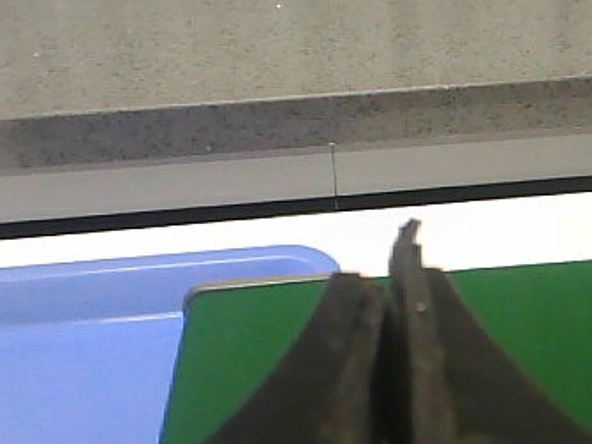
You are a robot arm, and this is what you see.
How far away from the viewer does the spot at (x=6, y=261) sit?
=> About 24.3 in.
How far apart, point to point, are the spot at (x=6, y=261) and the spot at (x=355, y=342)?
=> About 22.0 in.
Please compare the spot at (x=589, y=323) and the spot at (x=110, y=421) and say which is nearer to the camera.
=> The spot at (x=589, y=323).
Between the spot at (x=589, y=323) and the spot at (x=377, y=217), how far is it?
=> About 9.5 in.
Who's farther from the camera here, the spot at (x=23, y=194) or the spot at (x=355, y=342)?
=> The spot at (x=23, y=194).
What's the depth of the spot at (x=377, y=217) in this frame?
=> About 24.5 in.
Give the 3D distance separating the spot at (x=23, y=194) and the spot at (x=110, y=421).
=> About 8.5 in.
